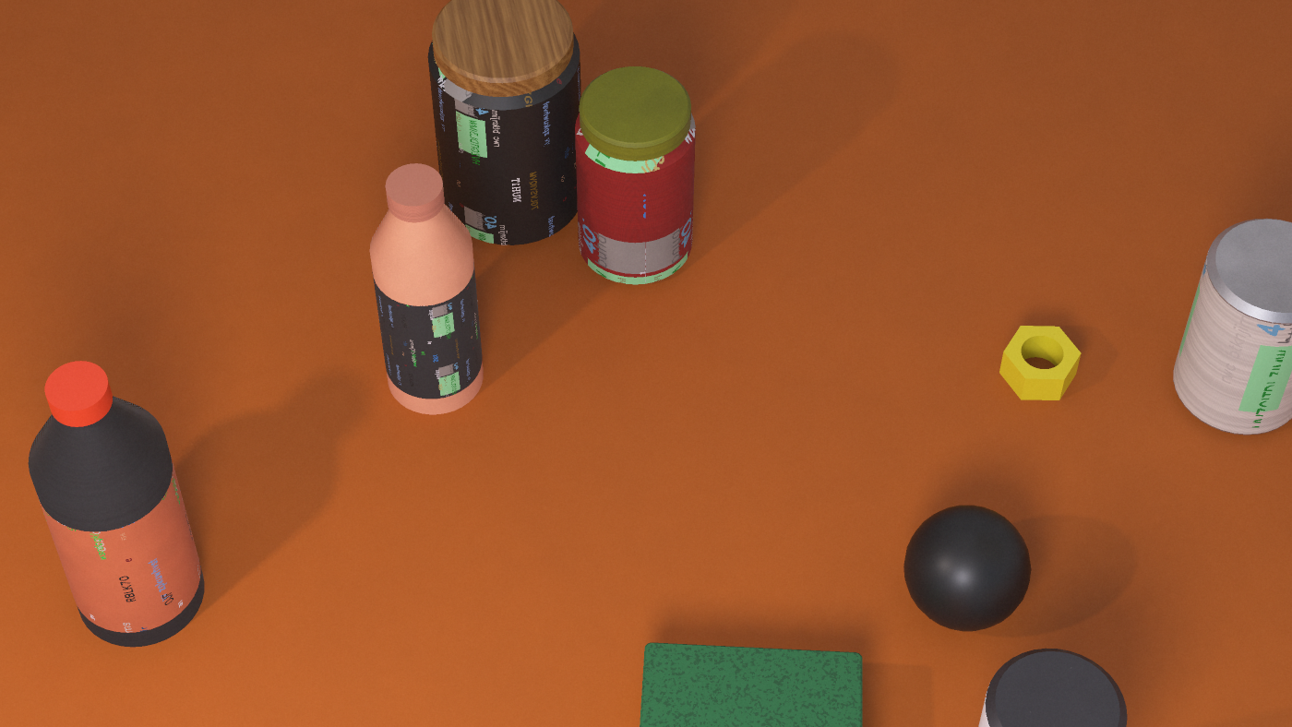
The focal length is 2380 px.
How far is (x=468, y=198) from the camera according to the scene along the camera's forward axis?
4.613ft

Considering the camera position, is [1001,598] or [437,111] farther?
[437,111]

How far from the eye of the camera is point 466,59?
4.370 ft

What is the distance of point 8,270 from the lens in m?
1.424

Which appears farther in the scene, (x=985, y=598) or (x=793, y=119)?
(x=793, y=119)

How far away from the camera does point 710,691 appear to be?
1.208m

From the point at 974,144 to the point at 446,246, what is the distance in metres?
0.391

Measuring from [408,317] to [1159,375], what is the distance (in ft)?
1.434

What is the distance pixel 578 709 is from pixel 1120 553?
312 mm

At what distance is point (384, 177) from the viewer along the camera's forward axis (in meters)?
1.470

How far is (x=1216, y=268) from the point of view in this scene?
50.57 inches

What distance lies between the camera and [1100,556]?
130.3 centimetres

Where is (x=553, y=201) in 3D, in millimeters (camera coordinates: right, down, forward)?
(-55, -96, 1411)

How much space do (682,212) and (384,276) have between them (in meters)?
0.198

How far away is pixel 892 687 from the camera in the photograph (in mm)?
1253

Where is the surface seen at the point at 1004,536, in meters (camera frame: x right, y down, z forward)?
(0.186, 0.090, 1.236)
